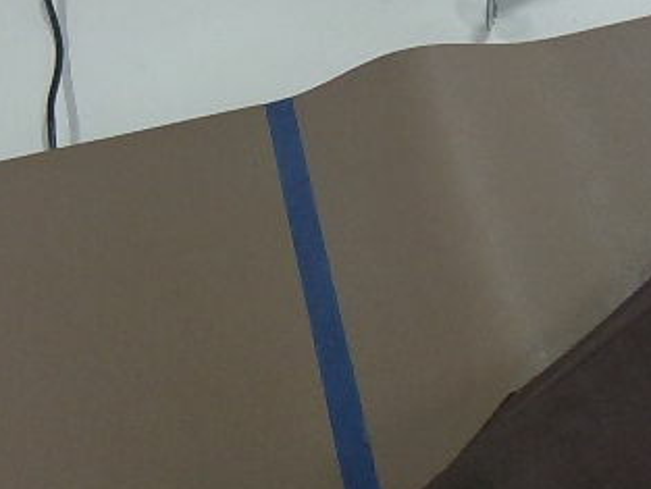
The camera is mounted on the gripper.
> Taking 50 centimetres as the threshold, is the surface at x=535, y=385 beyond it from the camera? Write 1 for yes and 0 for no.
0
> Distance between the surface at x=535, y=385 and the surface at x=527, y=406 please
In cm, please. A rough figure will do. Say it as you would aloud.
one centimetre
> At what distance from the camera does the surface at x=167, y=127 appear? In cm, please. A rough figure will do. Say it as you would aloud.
thirty-five centimetres
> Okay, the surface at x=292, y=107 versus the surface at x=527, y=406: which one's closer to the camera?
the surface at x=527, y=406
